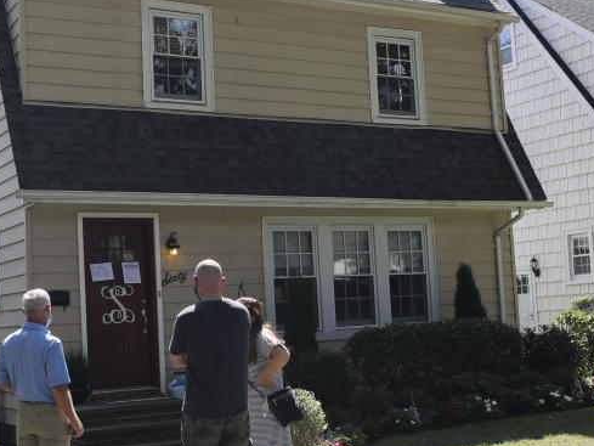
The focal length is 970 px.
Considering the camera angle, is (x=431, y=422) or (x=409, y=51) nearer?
(x=431, y=422)

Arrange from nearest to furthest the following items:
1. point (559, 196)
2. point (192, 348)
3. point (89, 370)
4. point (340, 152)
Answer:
point (192, 348) < point (89, 370) < point (340, 152) < point (559, 196)

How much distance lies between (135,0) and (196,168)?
104 inches

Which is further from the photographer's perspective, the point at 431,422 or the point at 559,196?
the point at 559,196

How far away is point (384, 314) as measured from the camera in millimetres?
15318

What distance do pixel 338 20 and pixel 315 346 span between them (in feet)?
17.8

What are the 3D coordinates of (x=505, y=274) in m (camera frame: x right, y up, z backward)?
(3.56, -0.87, -16.36)

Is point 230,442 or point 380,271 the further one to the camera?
point 380,271

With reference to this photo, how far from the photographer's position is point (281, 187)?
14.1 metres

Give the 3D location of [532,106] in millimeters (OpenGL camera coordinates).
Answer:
(5736, 2832, -23419)

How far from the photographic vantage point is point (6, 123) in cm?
1307

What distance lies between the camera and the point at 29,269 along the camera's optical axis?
12806 mm

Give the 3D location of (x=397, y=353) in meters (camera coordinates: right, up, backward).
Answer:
(1.41, -1.81, -13.42)

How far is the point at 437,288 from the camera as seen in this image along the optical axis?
15736 mm

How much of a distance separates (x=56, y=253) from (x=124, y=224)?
1.04 m

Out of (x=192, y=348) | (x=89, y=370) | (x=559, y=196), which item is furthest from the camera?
(x=559, y=196)

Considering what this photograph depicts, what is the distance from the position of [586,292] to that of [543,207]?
634 cm

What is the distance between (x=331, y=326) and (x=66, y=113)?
5.01 metres

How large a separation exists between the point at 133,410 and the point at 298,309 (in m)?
2.76

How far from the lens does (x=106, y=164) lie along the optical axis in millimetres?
13119

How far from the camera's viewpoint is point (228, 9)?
14.8 m

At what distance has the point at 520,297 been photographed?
77.8 ft

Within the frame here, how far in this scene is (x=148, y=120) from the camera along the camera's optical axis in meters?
13.9
